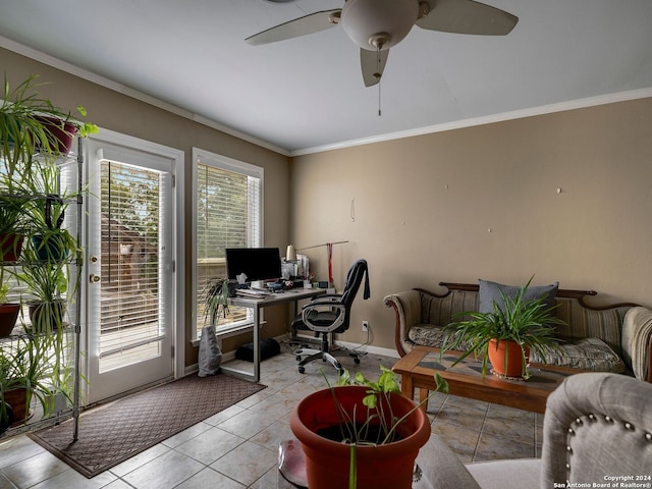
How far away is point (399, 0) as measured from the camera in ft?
3.95

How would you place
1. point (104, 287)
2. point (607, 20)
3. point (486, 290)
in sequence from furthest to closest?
point (486, 290) → point (104, 287) → point (607, 20)

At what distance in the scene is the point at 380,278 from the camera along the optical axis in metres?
3.94

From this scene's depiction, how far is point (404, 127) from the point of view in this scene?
371 centimetres

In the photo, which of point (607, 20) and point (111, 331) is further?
point (111, 331)

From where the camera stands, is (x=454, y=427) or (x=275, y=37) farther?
(x=454, y=427)

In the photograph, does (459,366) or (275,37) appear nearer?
(275,37)

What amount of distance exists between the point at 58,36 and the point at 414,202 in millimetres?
3231

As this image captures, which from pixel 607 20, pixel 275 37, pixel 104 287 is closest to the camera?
pixel 275 37

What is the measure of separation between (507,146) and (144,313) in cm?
372

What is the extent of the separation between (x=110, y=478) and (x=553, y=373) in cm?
249

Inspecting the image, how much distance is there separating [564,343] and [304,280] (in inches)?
102

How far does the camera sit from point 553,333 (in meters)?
2.91

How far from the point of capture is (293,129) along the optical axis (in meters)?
3.78

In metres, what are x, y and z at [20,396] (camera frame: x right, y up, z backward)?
(-1.58, -0.79, -1.74)

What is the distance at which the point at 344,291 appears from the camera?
331cm

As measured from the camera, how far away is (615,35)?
2074 millimetres

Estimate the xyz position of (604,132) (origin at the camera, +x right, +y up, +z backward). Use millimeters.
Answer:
(2419, 969, -2910)

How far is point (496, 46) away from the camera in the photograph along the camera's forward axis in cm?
220

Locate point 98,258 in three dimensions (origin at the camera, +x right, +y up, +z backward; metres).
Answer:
(-1.74, -0.11, -2.57)

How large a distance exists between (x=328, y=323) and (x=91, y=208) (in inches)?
87.6

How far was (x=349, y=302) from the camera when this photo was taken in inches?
130

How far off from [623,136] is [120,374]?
15.2 feet
